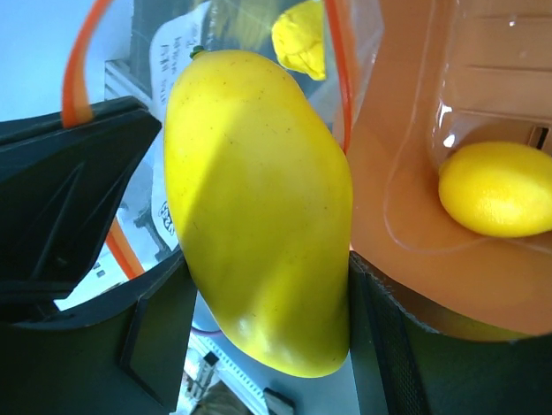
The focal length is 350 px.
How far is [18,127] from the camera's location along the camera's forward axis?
0.123 meters

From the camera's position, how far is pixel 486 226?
24.3 cm

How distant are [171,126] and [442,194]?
0.718 ft

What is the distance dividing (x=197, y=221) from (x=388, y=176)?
195 mm

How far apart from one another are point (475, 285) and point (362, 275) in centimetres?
17.7

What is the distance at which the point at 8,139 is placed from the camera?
0.119 m

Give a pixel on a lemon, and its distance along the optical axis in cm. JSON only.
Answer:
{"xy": [501, 190], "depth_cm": 22.6}

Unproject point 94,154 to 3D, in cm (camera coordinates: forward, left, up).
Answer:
(13.6, 7.1, 2.1)

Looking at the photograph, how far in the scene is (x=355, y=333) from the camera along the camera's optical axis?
10.6cm

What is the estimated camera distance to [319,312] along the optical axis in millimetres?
110

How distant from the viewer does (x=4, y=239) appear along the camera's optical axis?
0.123 meters

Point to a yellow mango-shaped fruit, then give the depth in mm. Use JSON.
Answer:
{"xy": [258, 172], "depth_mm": 98}

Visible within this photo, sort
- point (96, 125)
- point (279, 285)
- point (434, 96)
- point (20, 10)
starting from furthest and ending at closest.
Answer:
point (20, 10)
point (434, 96)
point (96, 125)
point (279, 285)

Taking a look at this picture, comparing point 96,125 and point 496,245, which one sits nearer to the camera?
point 96,125

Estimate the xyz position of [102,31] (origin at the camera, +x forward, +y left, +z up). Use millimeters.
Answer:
(542, 275, 278)

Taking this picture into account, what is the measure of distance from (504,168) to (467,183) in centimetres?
2.4

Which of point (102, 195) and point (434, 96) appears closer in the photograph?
point (102, 195)

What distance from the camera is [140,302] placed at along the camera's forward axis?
0.081m

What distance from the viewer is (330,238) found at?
10.4 centimetres
